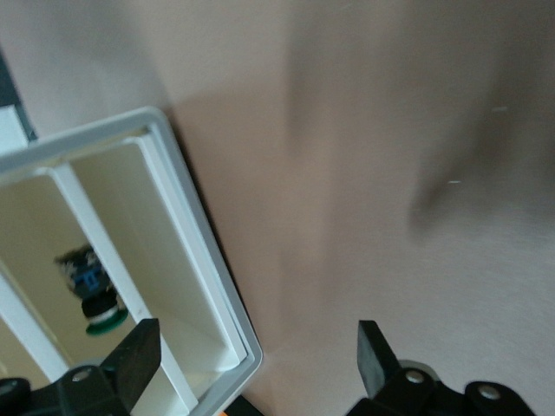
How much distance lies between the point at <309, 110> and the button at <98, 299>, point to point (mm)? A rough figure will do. 250
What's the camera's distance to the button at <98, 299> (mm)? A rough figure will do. 299
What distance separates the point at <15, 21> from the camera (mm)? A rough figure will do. 436
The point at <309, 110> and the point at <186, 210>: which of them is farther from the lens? point at <186, 210>
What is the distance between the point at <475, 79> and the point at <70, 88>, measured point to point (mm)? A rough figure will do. 446
